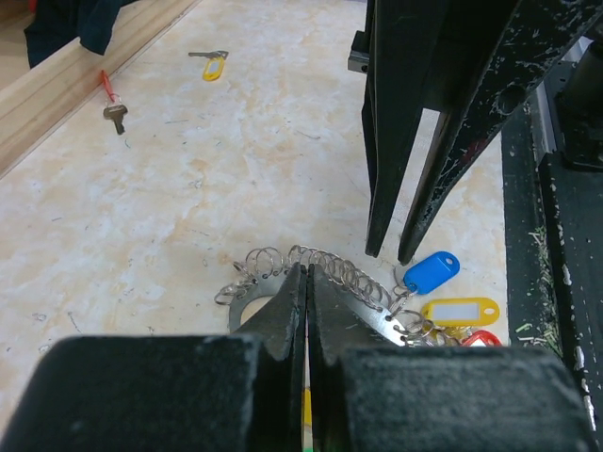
Query: remaining fingertip advance to the blue-capped key (centimetres)?
Result: Close to 6.7cm.
Query: sideways move needed to align with the blue-capped key (centimetres)?
Result: Close to 9.1cm to the right.
